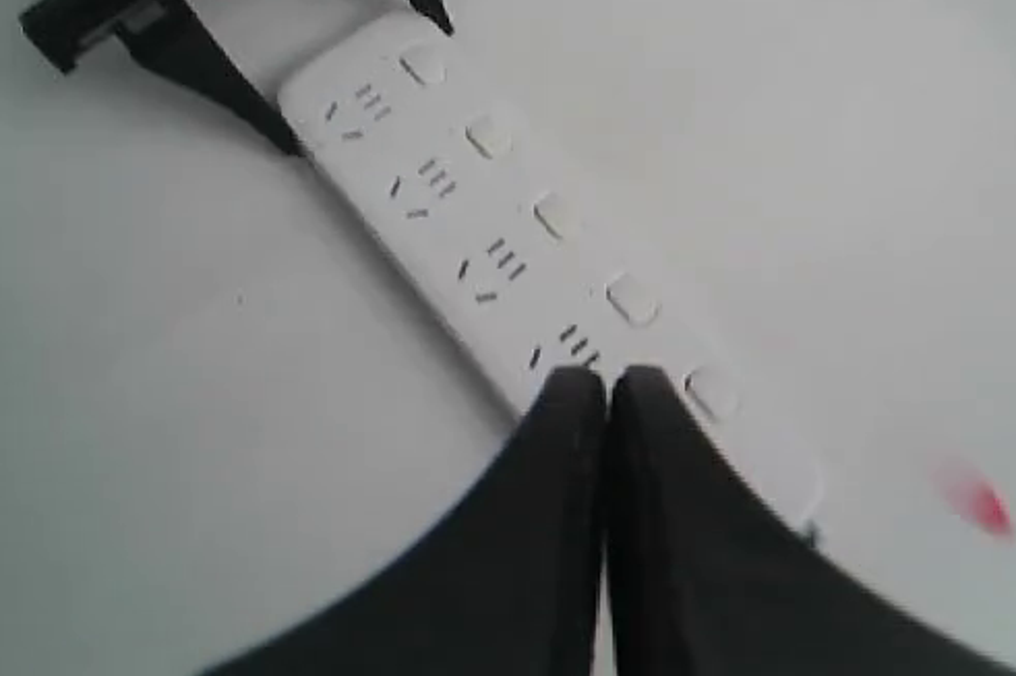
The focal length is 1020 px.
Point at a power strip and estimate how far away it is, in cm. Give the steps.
Location: (464, 197)
Edges: (478, 366), (621, 247)
Apparent span = sqrt((621 - 478)^2 + (366 - 247)^2) = 186 px
Real span ≈ 6.8 cm
Depth = focal length * real span / apparent span = 1020 * 6.8 / 186 = 37.3 cm
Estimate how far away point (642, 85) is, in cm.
44.2
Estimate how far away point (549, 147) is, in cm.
39.3
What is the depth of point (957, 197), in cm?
42.4
